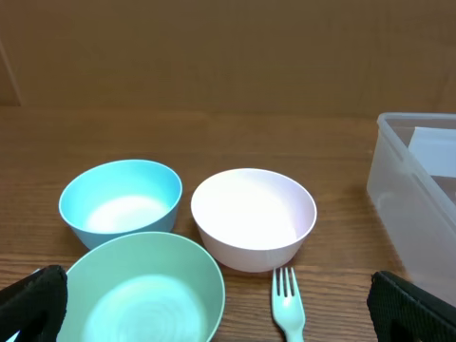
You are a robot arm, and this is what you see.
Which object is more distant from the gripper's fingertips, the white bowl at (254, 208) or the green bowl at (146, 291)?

the white bowl

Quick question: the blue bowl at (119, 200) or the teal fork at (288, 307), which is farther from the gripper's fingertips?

the blue bowl

